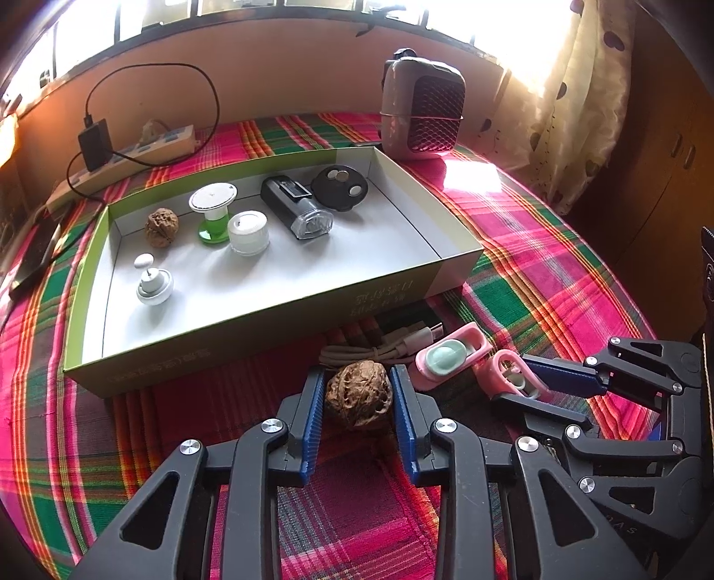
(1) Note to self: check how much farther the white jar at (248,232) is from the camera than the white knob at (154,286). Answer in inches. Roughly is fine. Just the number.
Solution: 1
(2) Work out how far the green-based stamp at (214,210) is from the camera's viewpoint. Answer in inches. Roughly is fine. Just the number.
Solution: 6
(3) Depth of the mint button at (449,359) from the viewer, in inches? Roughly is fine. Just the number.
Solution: 5
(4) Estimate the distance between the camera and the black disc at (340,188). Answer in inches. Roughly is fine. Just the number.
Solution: 8
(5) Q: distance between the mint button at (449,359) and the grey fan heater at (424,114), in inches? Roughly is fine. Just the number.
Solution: 10
